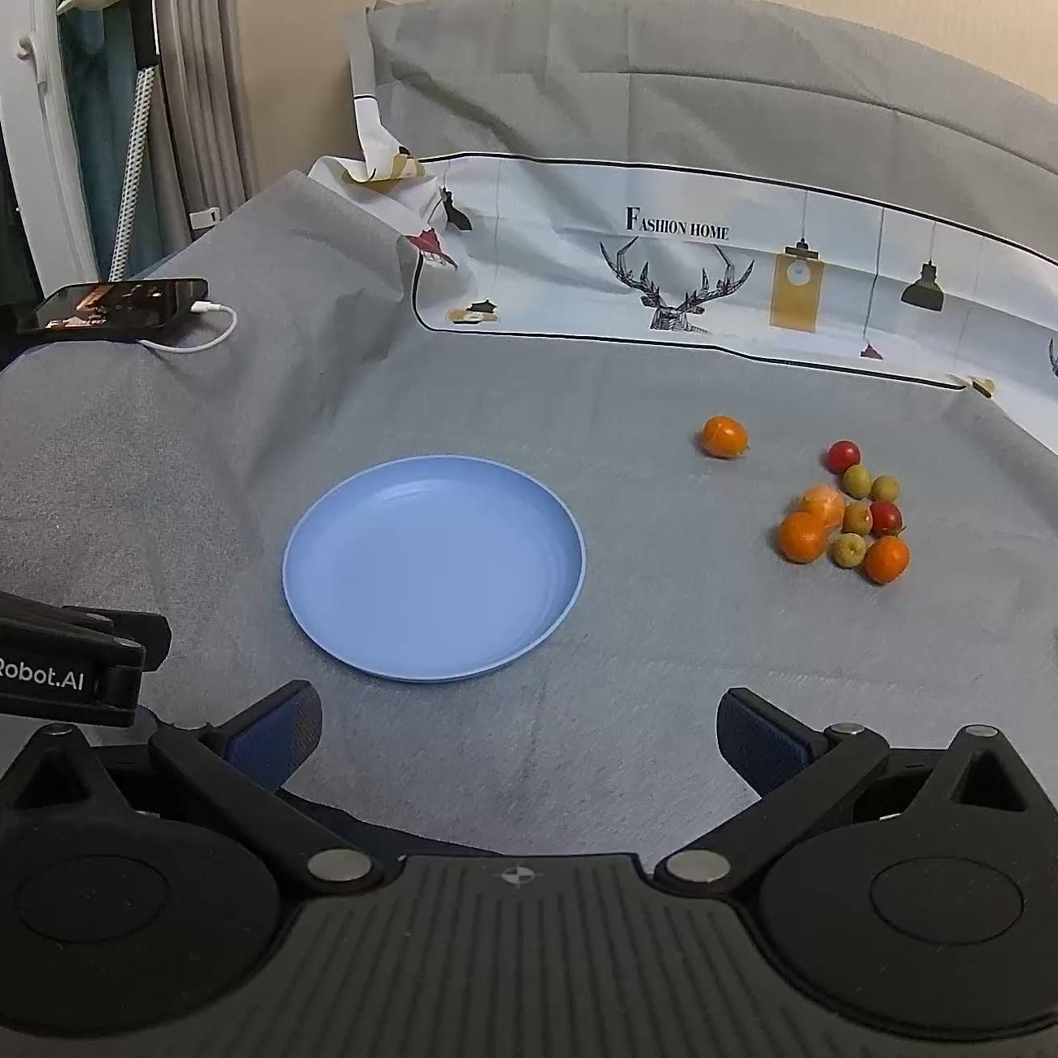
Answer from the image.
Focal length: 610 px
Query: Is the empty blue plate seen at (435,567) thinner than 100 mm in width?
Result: nope
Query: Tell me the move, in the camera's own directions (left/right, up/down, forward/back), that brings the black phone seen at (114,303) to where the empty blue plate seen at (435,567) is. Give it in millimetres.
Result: right 252 mm; down 199 mm; forward 46 mm
